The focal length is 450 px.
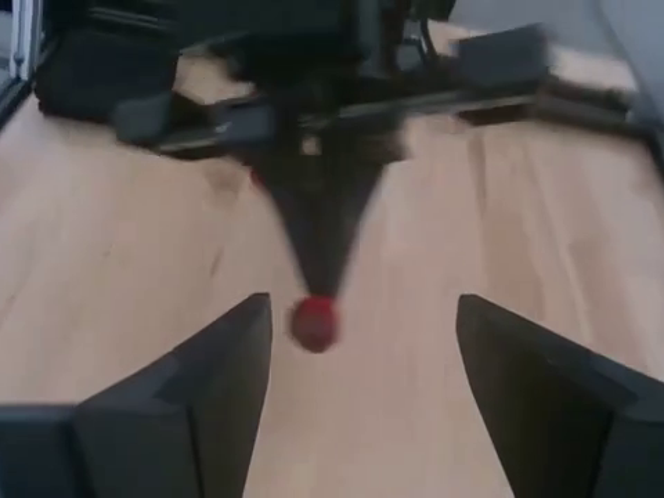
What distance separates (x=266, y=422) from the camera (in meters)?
0.305

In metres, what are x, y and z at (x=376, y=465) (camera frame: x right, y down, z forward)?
(0.030, 0.146, 0.303)

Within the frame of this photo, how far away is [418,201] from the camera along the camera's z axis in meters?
0.452

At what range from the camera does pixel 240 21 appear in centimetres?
16.7

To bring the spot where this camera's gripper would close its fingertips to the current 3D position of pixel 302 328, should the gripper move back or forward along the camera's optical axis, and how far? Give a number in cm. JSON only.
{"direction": "forward", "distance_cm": 5.8}

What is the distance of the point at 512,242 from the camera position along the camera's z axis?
1.456ft

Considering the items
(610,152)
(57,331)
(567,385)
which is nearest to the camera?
(567,385)

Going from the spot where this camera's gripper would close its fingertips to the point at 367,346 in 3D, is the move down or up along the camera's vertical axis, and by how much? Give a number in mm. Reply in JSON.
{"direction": "down", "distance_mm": 57}

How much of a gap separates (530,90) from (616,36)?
3.206 m

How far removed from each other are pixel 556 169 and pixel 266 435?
1.409 ft

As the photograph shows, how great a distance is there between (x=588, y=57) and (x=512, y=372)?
74.8 cm

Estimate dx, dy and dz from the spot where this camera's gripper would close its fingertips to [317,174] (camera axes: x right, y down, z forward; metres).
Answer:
(-0.012, -0.049, 0.075)

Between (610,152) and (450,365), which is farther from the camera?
(610,152)

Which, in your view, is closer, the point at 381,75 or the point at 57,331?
the point at 381,75

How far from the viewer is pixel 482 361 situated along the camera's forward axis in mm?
91

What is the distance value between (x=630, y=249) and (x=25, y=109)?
2.036 feet

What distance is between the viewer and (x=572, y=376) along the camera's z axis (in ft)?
0.216

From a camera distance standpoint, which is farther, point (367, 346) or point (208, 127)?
point (367, 346)

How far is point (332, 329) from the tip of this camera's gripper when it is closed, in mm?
62

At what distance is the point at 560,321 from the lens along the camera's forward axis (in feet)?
1.315

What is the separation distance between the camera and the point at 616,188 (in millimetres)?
520

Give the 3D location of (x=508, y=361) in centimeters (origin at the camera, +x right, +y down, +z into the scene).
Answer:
(3.1, 2.0, 8.1)

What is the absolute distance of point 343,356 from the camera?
343mm

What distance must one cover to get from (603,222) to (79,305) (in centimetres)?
50.6

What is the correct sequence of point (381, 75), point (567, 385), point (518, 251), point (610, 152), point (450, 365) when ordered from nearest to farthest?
point (567, 385) → point (381, 75) → point (450, 365) → point (518, 251) → point (610, 152)

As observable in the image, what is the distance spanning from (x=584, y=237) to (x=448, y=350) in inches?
8.44

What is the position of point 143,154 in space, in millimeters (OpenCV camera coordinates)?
(-180, -90, 419)
